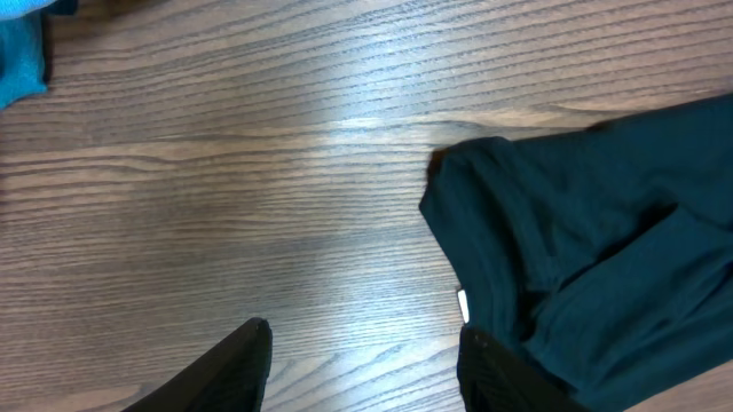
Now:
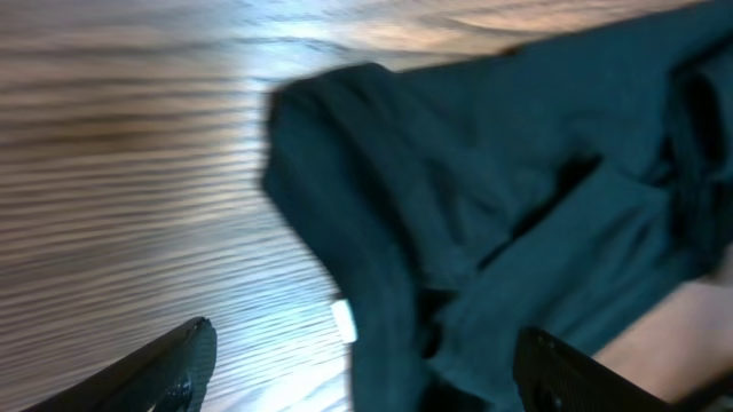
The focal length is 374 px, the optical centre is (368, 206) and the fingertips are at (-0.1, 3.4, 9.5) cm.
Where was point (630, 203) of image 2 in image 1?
[710, 245]
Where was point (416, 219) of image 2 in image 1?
[521, 239]
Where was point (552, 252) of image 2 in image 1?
[632, 278]
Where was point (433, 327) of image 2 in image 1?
[529, 321]
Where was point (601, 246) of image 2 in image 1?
[681, 276]
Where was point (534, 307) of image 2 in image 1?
[613, 318]
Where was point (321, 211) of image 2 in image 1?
[457, 228]
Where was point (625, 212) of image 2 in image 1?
[708, 251]
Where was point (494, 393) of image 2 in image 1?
[576, 378]
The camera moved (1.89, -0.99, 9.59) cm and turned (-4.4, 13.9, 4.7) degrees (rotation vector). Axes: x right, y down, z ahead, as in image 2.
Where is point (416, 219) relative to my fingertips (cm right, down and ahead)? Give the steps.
Same point in image 1: (521, 239)
Lens distortion: small
Corrected for the turn = (521, 239) rotated by (4.4, -13.9, -4.7) degrees = (424, 201)
Parallax in y = 201 - 219 = -18 px
Pixels from centre = 201 - 206 = -5 px
Depth = (focal length * move down - pixels from centre * move ahead) / parallax = (374 * (-0.99) - (-5) * 9.59) / (-18) = (-370.26 - (-47.95)) / (-18) = -322.31 / (-18) = 17.9 cm
Right of the camera = (x - centre x) * depth / focal length = (416 - 368) * 17.9 / 374 = 2.3 cm
Down from the camera = (y - centre y) * depth / focal length = (219 - 206) * 17.9 / 374 = 0.6 cm
Offset = (right, down, depth) - fingertips = (2.3, 0.6, 17.9) - (-0.1, 3.4, 9.5) = (2.4, -2.8, 8.4) cm
Would closing now pinch that exact spot? no
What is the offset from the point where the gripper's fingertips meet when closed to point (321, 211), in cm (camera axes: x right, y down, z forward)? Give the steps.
Same point in image 1: (457, 228)
Lens distortion: small
Corrected for the turn = (457, 228) rotated by (4.4, -13.9, -4.7) degrees = (365, 195)
Parallax in x = 365 - 321 = 44 px
Pixels from centre = 365 - 368 = -3 px
Depth = (focal length * move right - pixels from centre * move ahead) / parallax = (374 * 1.89 - (-3) * 9.59) / 44 = (706.86 - (-28.77)) / 44 = 735.63 / 44 = 16.7 cm
Right of the camera = (x - centre x) * depth / focal length = (321 - 368) * 16.7 / 374 = -2.1 cm
Down from the camera = (y - centre y) * depth / focal length = (211 - 206) * 16.7 / 374 = 0.2 cm
Offset = (right, down, depth) - fingertips = (-2.1, 0.2, 16.7) - (-0.1, 3.4, 9.5) = (-2.0, -3.2, 7.2) cm
Would closing now pinch that exact spot? no
